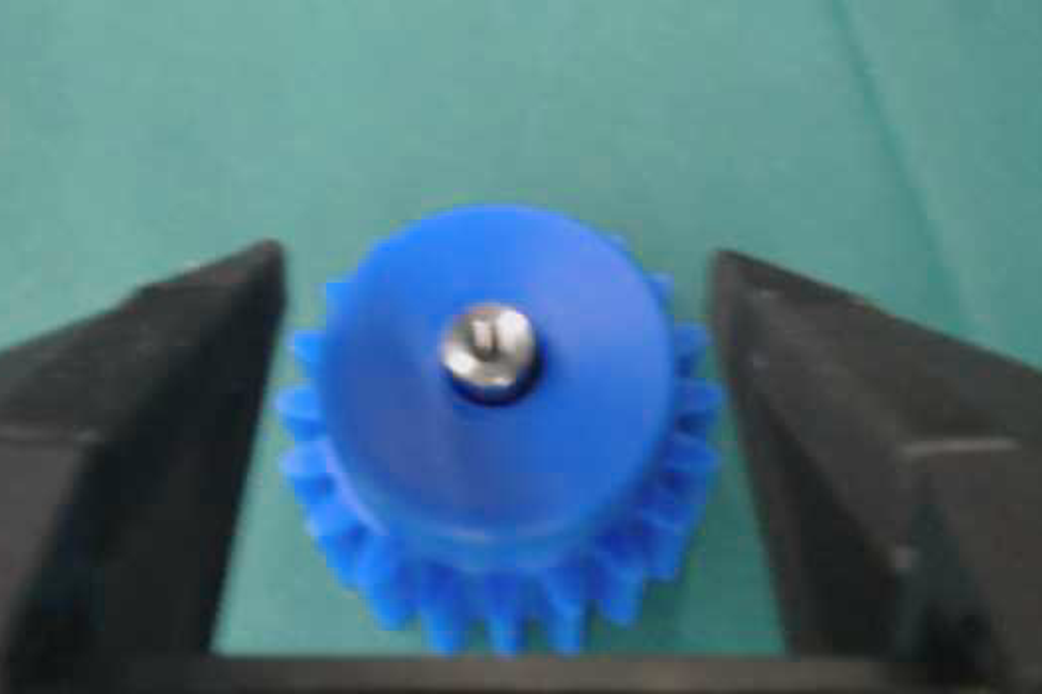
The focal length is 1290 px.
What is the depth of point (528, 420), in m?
0.17
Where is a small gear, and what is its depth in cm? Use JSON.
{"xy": [501, 465], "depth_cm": 16.6}
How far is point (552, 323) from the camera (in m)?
0.18
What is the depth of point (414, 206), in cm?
23.6
